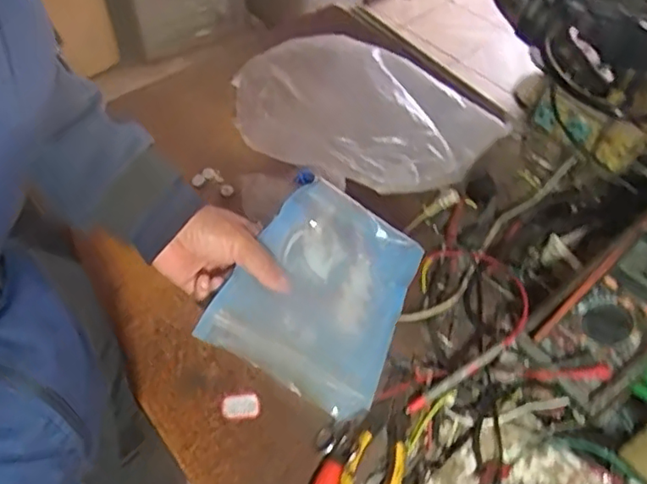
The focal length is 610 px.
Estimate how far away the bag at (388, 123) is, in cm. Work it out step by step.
Opposite edges: (240, 69), (470, 169)
Physical size ≈ 31.2 cm
Size in the image = √((470 − 240)² + (169 − 69)²) = 251 px
Depth = focal length × physical size / size in the image = 610 × 31.2 / 251 = 75.8 cm
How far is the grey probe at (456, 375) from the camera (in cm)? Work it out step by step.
Opposite edges: (406, 412), (505, 345)
Physical size ≈ 11.9 cm
Size in the image = √((505 − 406)² + (412 − 345)²) = 120 px
Depth = focal length × physical size / size in the image = 610 × 11.9 / 120 = 60.5 cm
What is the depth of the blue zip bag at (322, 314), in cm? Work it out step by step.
Opposite edges: (372, 212), (275, 379)
Physical size ≈ 17.6 cm
Size in the image = √((372 − 275)² + (379 − 212)²) = 193 px
Depth = focal length × physical size / size in the image = 610 × 17.6 / 193 = 55.6 cm
